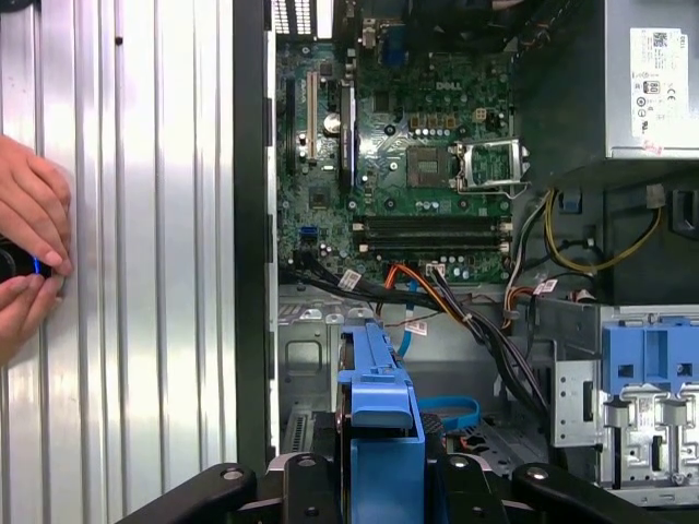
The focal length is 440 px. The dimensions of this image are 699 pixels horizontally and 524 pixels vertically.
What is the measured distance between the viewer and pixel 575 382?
30.1 cm

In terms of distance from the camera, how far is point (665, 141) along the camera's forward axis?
1.007ft

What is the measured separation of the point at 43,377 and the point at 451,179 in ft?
1.530

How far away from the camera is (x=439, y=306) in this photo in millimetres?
391

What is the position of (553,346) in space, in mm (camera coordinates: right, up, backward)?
(175, -68, -366)

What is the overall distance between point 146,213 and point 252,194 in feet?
0.737

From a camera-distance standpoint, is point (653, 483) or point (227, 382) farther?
point (227, 382)

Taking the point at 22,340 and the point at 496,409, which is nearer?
the point at 22,340

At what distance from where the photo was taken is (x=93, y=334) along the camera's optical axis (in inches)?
17.44

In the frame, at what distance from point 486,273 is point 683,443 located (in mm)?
207

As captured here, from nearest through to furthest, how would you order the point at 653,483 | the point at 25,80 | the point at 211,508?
the point at 211,508
the point at 653,483
the point at 25,80

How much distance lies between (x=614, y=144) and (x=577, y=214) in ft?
0.548

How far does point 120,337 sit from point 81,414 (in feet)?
0.292

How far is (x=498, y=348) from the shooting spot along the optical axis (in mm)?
368

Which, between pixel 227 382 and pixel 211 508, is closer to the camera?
pixel 211 508

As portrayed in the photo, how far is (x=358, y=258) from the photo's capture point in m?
0.435

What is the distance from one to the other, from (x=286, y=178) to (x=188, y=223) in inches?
4.47

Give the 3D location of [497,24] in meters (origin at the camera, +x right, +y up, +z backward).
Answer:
(0.123, 0.199, -0.352)

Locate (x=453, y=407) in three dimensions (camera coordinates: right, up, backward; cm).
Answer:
(8.2, -10.8, -33.3)

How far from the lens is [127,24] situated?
44.5 centimetres

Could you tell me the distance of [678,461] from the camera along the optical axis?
1.006 ft

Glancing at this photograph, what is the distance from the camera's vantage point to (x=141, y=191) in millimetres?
446

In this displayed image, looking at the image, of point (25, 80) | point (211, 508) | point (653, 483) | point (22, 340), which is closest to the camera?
point (211, 508)
